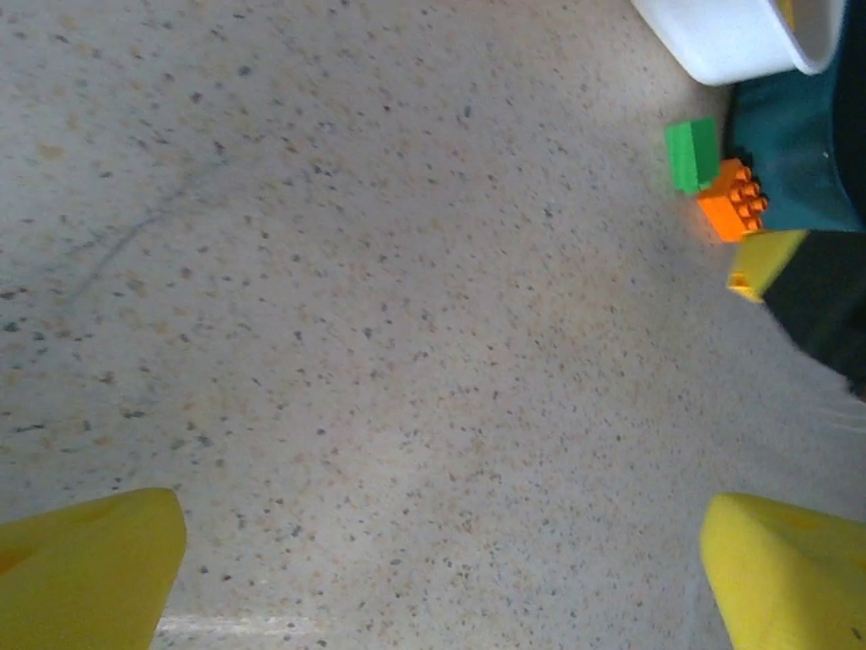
> Which edge of the green brick at [692, 153], right or left as the camera sees it, should a person grab to hold it at the end nearest the gripper?
Left.
> Is the gripper's horizontal pixel coordinate larger or smaller than the orange brick at [732, 201]'s, when x is measured from the left edge of the camera image?
Smaller.
